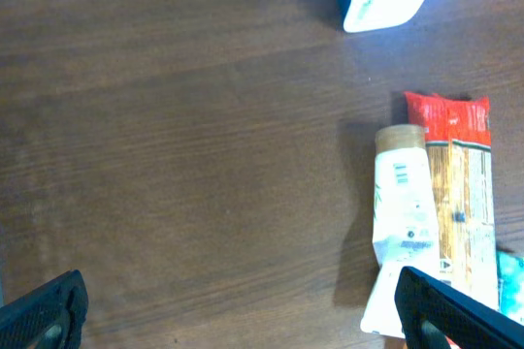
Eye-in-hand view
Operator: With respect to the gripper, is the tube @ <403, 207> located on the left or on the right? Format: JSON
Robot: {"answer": "right"}
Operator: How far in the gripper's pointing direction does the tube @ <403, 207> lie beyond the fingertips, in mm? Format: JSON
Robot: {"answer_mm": 199}
